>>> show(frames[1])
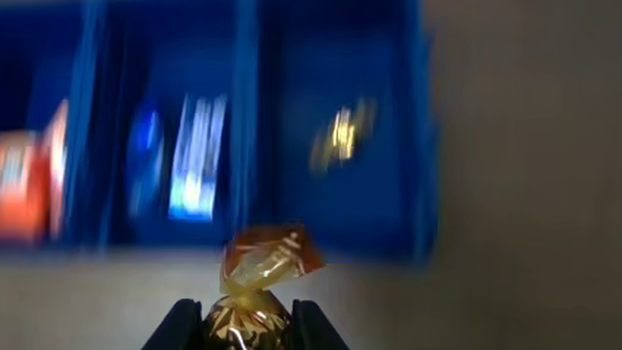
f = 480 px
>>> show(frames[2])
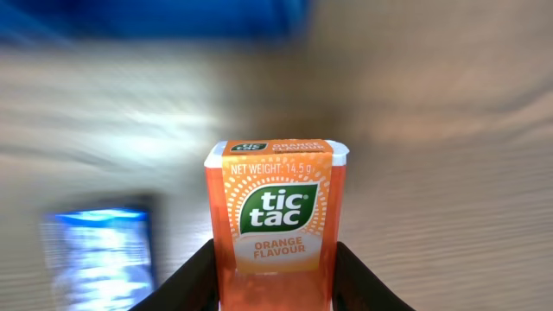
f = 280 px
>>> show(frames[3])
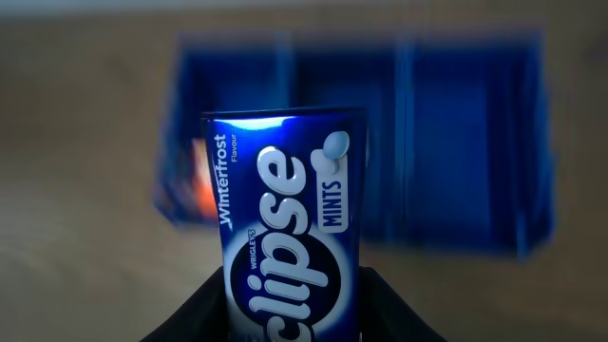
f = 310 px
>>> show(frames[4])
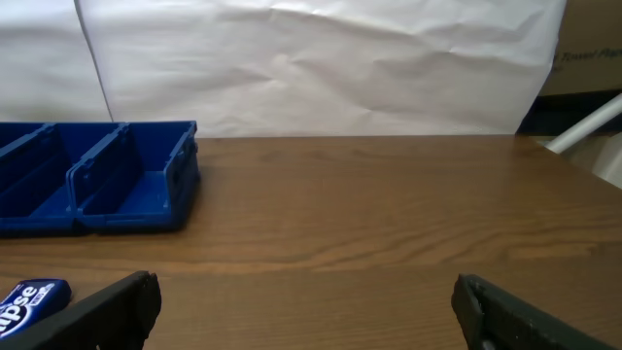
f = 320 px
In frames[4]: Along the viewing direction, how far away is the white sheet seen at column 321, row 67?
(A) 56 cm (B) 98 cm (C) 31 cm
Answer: (A)
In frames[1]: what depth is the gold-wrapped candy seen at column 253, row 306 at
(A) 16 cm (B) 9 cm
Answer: (B)
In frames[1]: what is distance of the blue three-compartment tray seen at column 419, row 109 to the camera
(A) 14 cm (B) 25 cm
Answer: (B)
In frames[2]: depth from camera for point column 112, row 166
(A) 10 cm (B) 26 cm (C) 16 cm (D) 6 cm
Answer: (C)
